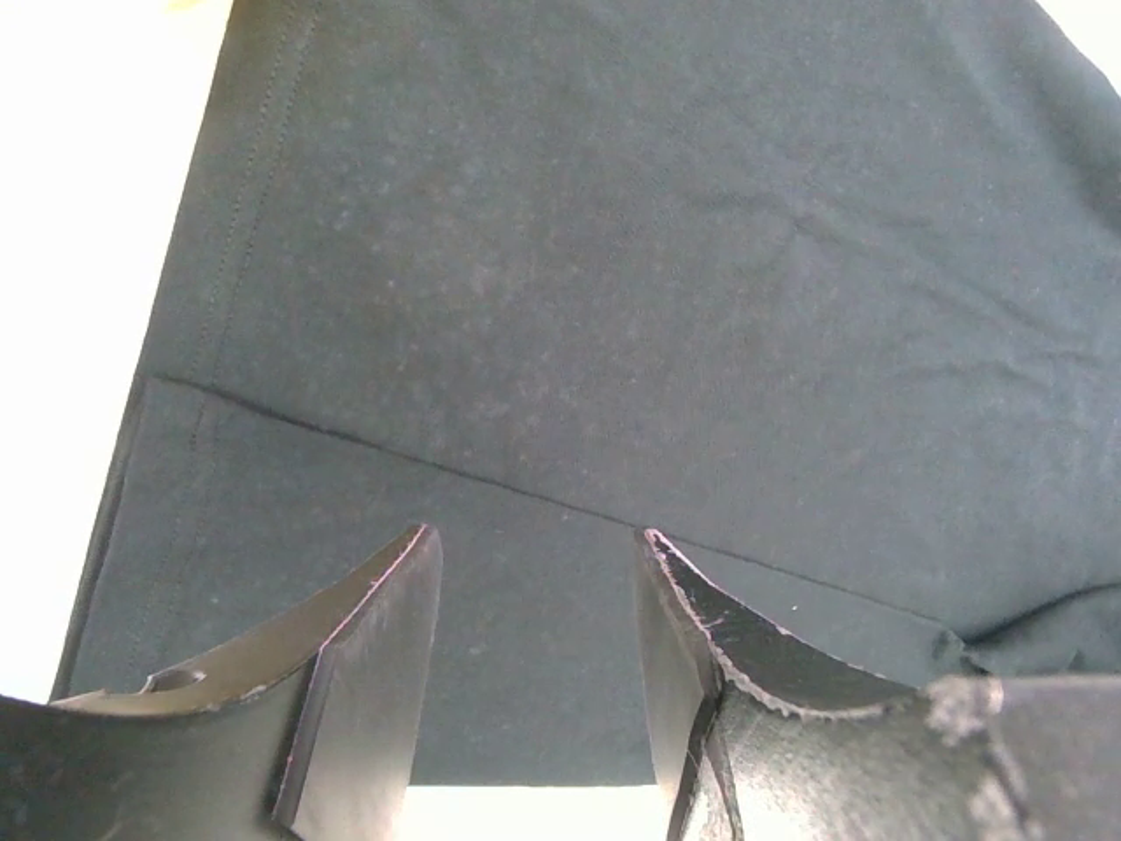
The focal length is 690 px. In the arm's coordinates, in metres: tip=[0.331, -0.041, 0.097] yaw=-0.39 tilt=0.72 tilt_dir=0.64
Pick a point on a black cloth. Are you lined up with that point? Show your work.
Black cloth: at (535, 279)
Going straight down, the gripper lands at: (432, 442)
Gap right in the image ≈ 0.036 m
Gap up in the image ≈ 0.053 m
Image right, in the arm's axes = (cos(yaw), sin(yaw)) = (cos(-0.39), sin(-0.39)) = (0.925, -0.380)
Image up, in the arm's axes = (-sin(yaw), cos(yaw)) = (0.380, 0.925)
Move = gap right × image right + gap up × image up = 0.036 × (0.925, -0.380) + 0.053 × (0.380, 0.925) = (0.053, 0.035) m
New position = tip + move = (0.331, -0.041) + (0.053, 0.035) = (0.384, -0.006) m
Length of the move = √(0.053² + 0.035²) = 0.064 m
Lined up (within 0.02 m)? 0.064 ≥ 0.02, so no
